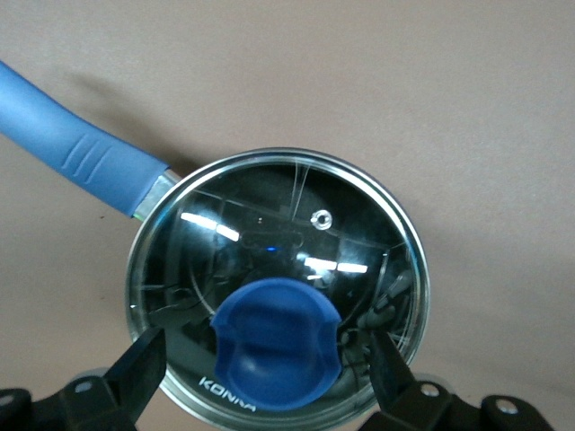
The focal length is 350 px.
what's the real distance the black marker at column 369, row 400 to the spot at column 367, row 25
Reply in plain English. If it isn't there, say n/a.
n/a
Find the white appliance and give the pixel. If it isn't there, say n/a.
n/a
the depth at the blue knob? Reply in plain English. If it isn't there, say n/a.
The image puts the blue knob at a depth of 6.0 in.
